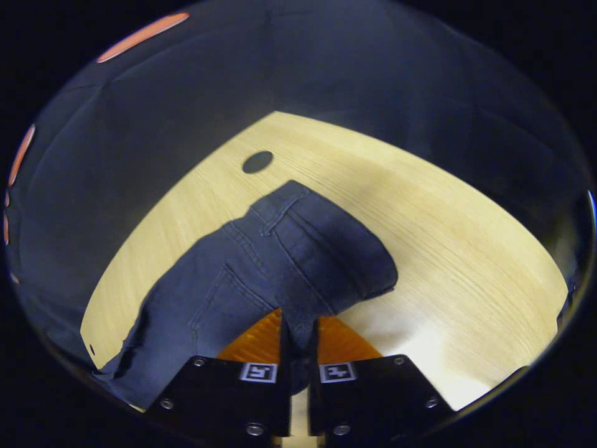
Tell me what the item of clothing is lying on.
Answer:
The jeans are lying on a pale wooden table.
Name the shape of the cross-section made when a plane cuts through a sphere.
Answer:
A circle
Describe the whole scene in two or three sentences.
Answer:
A wide, rounded view shows a pair of dark blue jeans lying folded on a pale wood-grain table. The two gripper fingers, with orange parts and black-and-white markers, reach in from the bottom of the view. The area around the table is dark, with a few reddish-orange shapes near the left edge.
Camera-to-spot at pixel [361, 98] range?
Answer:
41.0 cm
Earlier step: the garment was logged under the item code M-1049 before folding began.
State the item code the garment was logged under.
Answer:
The garment was logged under item code M-1049.
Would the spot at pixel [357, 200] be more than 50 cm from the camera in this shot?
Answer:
no
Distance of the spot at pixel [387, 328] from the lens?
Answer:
13.6 cm
